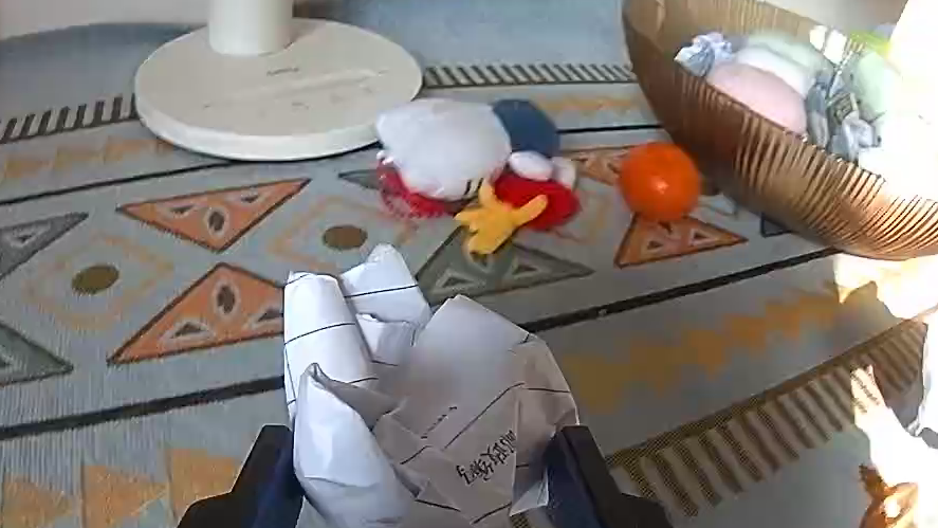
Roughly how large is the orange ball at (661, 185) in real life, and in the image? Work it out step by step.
Real size ≈ 4.0 cm
Opposite edges: (641, 144), (680, 222)
Size in the image = √((680 − 641)² + (222 − 144)²) = 87 px
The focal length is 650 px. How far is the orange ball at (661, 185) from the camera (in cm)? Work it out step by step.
Distance = focal length × real size ÷ size in the image = 650 × 4.0 ÷ 87 = 29.9 cm
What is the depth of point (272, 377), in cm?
20.2
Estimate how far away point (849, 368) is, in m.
0.23
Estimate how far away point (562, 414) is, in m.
0.12
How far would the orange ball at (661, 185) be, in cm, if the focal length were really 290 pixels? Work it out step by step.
Distance = focal length × real size ÷ size in the image = 290 × 4.0 ÷ 87 = 13.3 cm
